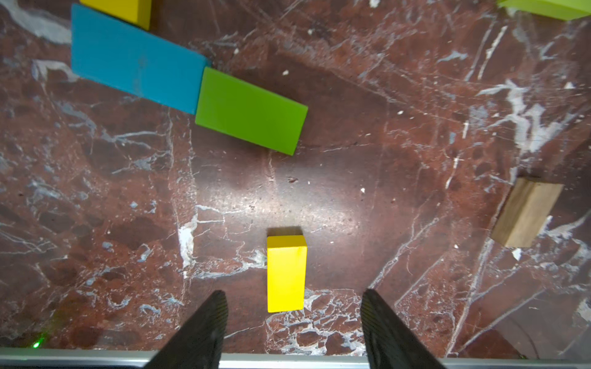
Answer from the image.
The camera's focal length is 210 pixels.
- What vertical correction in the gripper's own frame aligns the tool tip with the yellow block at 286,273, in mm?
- down by 42 mm
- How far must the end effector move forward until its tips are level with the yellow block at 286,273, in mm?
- roughly 52 mm
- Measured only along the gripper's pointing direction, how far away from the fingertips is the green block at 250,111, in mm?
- roughly 63 mm
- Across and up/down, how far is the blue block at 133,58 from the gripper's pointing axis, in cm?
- left by 8.2 cm and up by 9.4 cm
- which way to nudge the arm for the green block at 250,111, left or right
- left
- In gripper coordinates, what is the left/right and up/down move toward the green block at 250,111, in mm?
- left by 25 mm and up by 69 mm
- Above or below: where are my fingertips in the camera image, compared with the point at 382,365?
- above
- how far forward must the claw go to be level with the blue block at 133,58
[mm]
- roughly 59 mm
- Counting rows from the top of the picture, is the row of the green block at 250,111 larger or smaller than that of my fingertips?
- smaller
